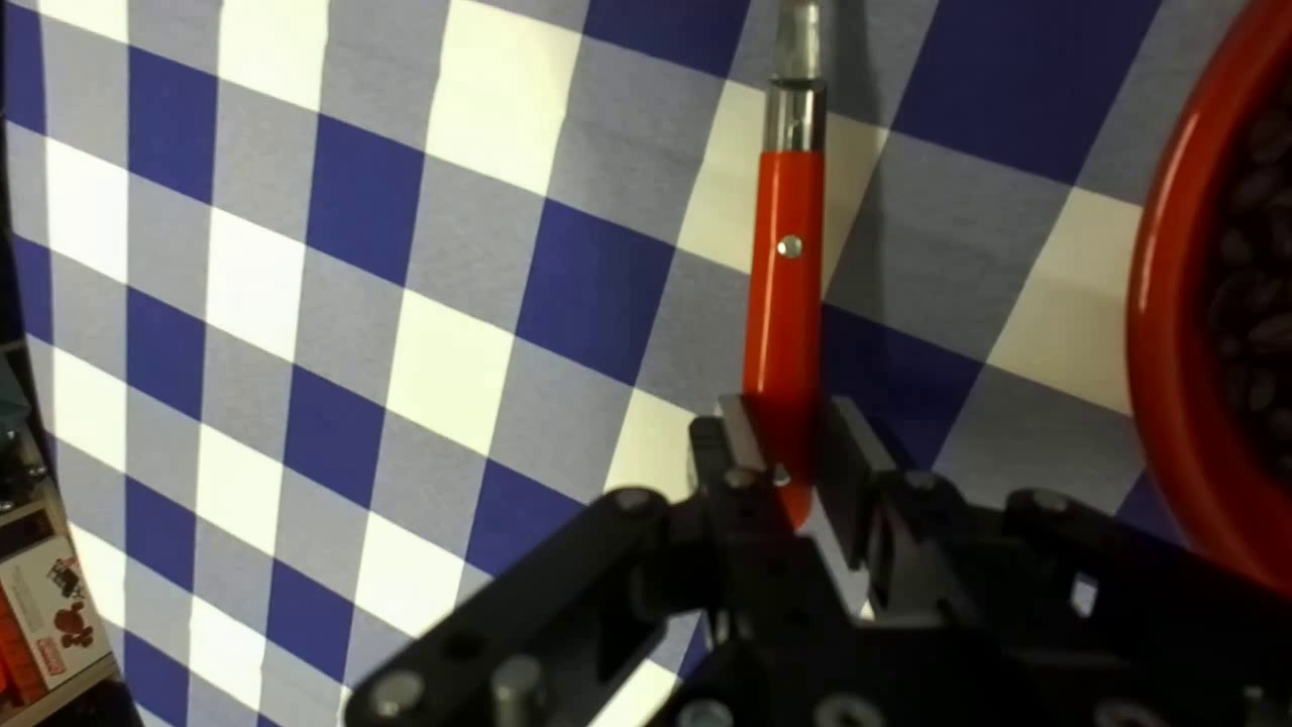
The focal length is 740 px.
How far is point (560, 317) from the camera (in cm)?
22.1
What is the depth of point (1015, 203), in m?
0.167
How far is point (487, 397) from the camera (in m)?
0.240
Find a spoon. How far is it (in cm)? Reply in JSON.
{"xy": [784, 292], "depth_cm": 16.1}
